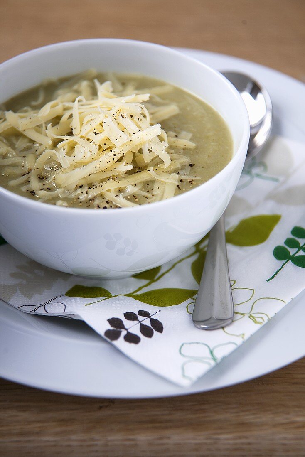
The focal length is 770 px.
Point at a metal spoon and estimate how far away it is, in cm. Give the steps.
Pixel: (216, 251)
Edges: (207, 329), (256, 82)
Apparent size = sqrt((256 - 207)**2 + (329 - 82)**2) = 252 px
Real size ~ 14.3 cm
Depth = focal length * real size / apparent size = 770 * 14.3 / 252 = 43.7 cm
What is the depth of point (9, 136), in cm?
47.3
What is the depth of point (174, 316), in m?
0.414
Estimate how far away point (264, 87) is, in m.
0.553
